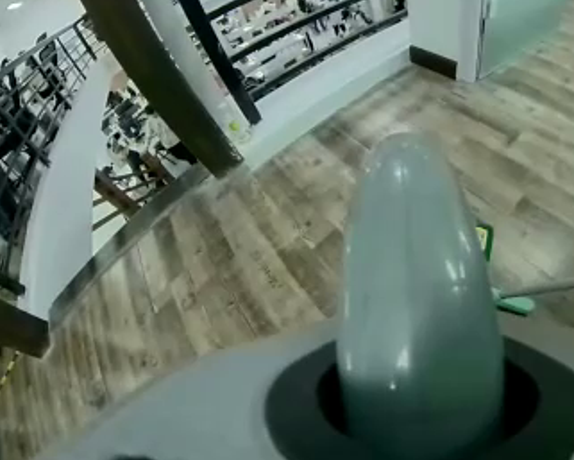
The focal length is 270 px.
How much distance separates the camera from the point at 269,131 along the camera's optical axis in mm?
1126

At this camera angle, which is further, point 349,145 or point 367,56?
point 367,56

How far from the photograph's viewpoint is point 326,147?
1066mm

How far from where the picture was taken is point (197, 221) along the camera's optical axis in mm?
1185

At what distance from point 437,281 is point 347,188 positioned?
89.2 cm

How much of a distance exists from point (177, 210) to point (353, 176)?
79.7 centimetres

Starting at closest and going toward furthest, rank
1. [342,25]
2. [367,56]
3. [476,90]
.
[476,90] < [342,25] < [367,56]

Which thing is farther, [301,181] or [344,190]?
[301,181]

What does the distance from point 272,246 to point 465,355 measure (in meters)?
0.905

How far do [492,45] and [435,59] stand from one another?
28.8 cm

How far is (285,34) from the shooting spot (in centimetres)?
97.0

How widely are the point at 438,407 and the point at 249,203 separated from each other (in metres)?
1.068

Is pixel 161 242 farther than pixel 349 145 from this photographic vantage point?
Yes

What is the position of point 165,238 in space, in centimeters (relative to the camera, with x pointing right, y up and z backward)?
(-51.7, -4.7, -122.8)

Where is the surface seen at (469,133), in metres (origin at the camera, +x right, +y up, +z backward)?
(0.654, 0.353, -0.788)

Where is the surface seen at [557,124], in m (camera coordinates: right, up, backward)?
(0.994, 0.381, -0.610)

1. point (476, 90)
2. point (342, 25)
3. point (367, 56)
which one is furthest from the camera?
point (367, 56)

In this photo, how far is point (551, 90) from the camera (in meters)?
0.670

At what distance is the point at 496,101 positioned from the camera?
0.789 m

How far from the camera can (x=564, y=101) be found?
2.039 ft

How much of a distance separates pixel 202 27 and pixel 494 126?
3.740 ft

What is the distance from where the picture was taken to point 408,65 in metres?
1.116

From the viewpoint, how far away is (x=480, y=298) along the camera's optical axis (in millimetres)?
61
